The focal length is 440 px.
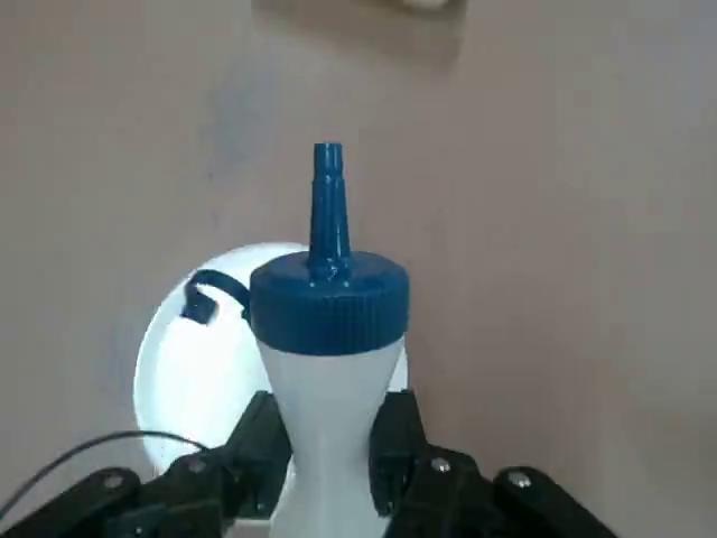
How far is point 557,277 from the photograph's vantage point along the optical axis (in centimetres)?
38.4

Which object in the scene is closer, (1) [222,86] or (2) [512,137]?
(1) [222,86]

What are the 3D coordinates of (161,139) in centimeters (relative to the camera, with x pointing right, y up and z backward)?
(-15.9, 10.6, -34.1)

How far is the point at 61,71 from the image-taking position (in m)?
0.34

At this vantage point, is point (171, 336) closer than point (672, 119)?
Yes

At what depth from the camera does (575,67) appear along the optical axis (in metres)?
0.45

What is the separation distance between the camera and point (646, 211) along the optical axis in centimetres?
42.2

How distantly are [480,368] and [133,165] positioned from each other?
1.034ft

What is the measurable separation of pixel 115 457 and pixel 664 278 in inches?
18.93

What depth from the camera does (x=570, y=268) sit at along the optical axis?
1.275ft

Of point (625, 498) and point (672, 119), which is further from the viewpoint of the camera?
point (672, 119)

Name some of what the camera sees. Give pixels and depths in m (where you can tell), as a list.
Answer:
- translucent white plastic squeeze bottle (326, 481)
- stiffer blue ribbed cap (328, 308): 0.104 m

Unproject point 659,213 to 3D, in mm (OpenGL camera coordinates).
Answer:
(294, 59, -424)

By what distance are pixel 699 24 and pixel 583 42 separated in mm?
168

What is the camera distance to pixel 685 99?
47.0 centimetres

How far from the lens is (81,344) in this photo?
296mm

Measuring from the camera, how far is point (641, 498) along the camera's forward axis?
35.0 centimetres

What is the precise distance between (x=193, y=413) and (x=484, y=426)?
0.22m
